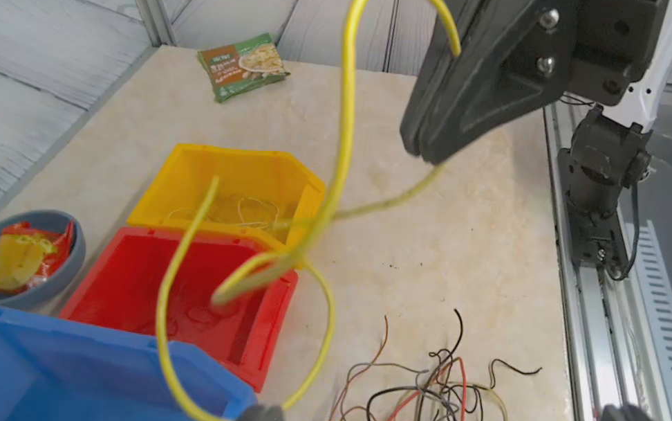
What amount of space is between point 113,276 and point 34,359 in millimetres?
82

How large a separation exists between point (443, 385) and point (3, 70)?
2.154 ft

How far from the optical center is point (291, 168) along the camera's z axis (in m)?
0.587

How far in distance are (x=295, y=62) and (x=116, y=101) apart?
0.915ft

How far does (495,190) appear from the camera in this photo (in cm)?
60.7

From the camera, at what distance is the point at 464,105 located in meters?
0.143

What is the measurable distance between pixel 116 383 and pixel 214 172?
23.6cm

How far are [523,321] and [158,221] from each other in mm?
396

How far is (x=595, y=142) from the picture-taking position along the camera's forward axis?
0.487 m

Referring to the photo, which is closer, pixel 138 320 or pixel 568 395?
pixel 568 395

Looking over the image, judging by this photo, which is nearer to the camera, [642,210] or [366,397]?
[366,397]

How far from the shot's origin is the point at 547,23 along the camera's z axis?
0.477 ft

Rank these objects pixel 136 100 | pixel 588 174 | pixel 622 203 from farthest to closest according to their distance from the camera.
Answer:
1. pixel 136 100
2. pixel 622 203
3. pixel 588 174

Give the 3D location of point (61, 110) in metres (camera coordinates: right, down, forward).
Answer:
(-0.388, -0.142, 0.761)

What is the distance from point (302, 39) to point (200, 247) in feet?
1.565

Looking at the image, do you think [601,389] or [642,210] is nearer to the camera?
[601,389]

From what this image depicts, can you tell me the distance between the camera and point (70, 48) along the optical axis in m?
0.764

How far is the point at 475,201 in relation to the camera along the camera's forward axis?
600mm

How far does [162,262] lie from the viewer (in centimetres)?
54.6

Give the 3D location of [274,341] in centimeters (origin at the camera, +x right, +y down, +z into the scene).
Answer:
(-5.3, 11.5, 48.6)

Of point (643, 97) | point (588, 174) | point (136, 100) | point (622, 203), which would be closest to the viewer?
point (643, 97)

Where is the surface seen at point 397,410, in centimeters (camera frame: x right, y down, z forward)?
(6.3, 17.4, 45.7)

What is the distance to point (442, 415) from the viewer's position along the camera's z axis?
0.451 m
